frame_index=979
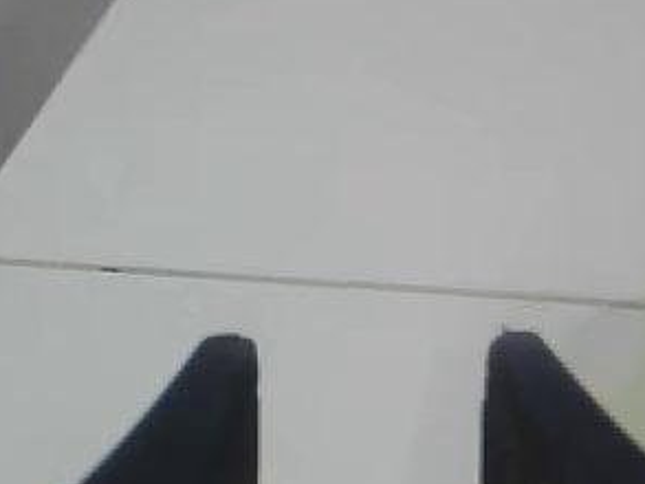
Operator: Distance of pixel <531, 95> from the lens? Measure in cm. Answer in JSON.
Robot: {"value_cm": 59.9}
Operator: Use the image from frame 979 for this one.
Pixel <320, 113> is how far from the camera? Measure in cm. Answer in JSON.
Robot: {"value_cm": 60.0}
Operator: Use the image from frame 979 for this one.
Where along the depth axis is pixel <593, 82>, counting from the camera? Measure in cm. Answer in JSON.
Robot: {"value_cm": 60.4}
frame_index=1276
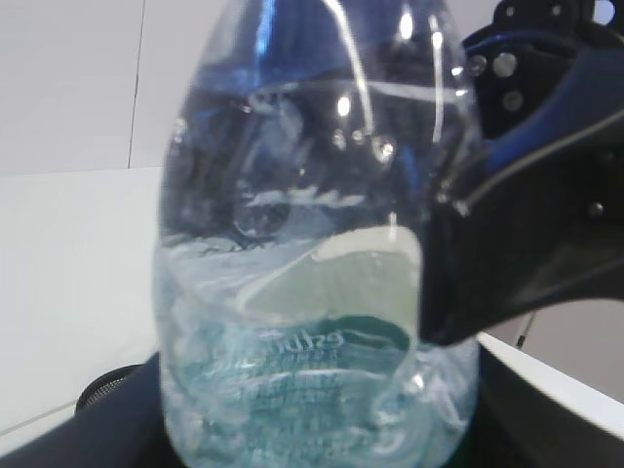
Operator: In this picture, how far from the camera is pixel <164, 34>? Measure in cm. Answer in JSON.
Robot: {"value_cm": 100.9}
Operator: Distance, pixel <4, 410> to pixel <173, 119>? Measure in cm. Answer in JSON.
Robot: {"value_cm": 80.5}
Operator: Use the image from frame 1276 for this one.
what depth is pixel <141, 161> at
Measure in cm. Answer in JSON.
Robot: {"value_cm": 109.7}
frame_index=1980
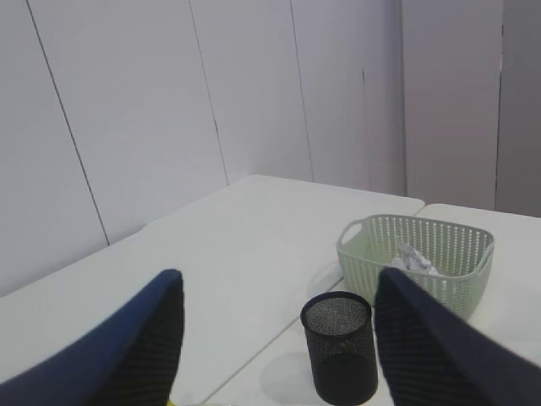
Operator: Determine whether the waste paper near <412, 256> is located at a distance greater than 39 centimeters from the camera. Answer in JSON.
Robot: {"value": true}
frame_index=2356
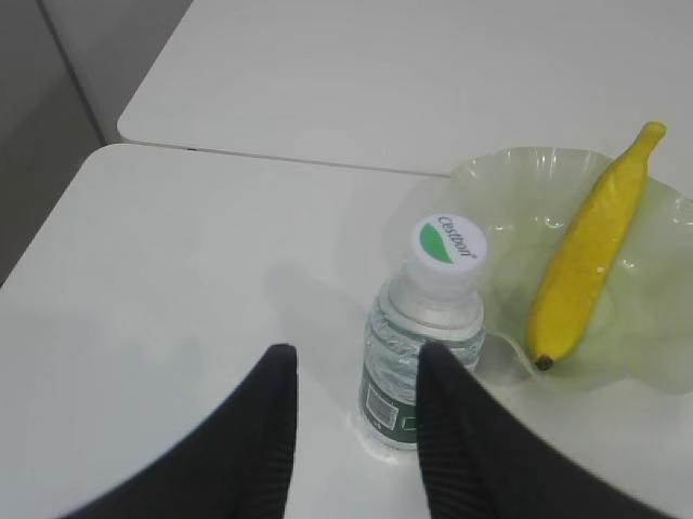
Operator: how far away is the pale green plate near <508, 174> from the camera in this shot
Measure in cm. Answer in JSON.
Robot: {"value_cm": 44.1}
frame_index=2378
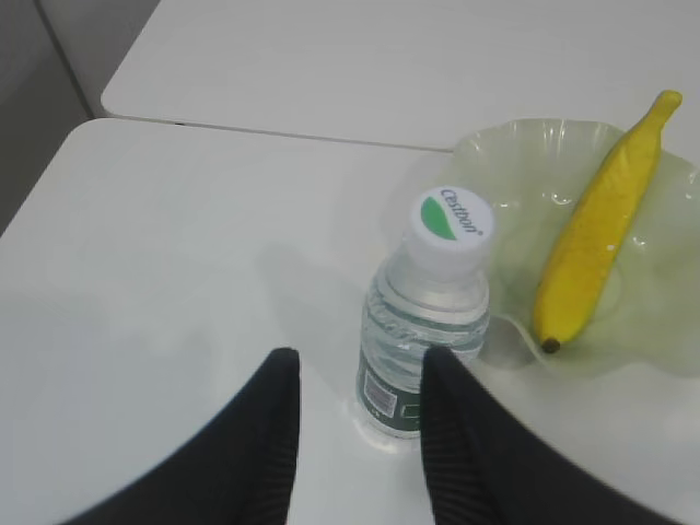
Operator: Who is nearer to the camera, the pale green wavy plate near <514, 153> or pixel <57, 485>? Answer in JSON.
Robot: {"value": "pixel <57, 485>"}
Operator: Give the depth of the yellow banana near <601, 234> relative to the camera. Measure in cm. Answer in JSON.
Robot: {"value_cm": 38.2}
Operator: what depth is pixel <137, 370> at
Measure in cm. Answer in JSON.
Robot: {"value_cm": 34.6}
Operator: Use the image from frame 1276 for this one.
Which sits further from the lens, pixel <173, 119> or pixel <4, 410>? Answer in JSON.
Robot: {"value": "pixel <173, 119>"}
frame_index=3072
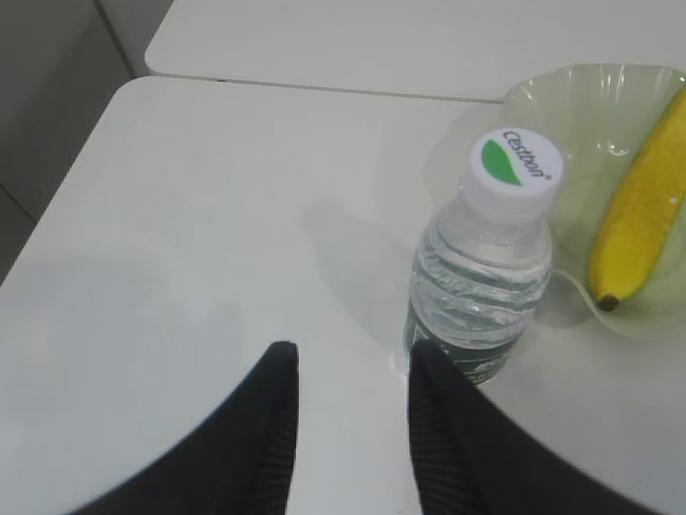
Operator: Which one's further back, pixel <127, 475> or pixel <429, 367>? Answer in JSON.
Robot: {"value": "pixel <127, 475>"}
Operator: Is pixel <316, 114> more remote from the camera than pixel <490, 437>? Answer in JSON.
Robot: {"value": true}
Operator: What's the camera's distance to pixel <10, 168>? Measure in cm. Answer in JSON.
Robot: {"value_cm": 106.5}
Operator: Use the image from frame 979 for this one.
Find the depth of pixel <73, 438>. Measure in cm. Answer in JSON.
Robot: {"value_cm": 44.4}
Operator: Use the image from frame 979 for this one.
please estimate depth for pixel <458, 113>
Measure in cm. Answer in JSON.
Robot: {"value_cm": 59.1}
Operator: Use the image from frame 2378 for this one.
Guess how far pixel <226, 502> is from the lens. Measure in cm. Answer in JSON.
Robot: {"value_cm": 6.4}
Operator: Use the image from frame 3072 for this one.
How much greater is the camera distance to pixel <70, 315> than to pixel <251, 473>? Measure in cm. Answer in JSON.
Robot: {"value_cm": 28.0}
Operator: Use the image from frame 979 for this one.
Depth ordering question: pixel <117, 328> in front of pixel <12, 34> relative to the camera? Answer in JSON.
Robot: {"value": true}
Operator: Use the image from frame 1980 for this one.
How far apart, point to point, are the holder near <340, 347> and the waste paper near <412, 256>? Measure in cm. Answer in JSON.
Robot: {"value_cm": 23.6}
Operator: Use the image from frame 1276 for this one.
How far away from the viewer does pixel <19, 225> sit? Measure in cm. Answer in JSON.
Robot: {"value_cm": 71.4}
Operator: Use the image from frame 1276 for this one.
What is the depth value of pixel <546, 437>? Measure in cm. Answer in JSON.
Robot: {"value_cm": 6.8}
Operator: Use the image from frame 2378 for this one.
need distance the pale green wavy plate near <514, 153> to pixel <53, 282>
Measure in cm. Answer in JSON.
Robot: {"value_cm": 35.6}
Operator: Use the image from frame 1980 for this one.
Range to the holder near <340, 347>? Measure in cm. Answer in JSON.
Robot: {"value_cm": 47.2}
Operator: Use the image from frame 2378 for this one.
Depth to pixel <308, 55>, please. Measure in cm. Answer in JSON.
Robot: {"value_cm": 56.7}
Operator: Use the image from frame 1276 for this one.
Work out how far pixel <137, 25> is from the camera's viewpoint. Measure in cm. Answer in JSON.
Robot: {"value_cm": 95.8}
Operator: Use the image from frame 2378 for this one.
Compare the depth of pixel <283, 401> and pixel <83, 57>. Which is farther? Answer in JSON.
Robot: {"value": "pixel <83, 57>"}
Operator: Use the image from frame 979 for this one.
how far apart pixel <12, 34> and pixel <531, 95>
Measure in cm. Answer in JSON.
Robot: {"value_cm": 72.6}
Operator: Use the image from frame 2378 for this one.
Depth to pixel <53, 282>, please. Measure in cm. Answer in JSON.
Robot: {"value_cm": 38.5}
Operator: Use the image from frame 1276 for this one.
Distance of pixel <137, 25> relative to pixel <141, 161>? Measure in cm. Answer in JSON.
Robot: {"value_cm": 29.1}
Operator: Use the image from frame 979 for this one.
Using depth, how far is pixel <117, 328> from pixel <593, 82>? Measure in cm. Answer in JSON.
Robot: {"value_cm": 29.9}
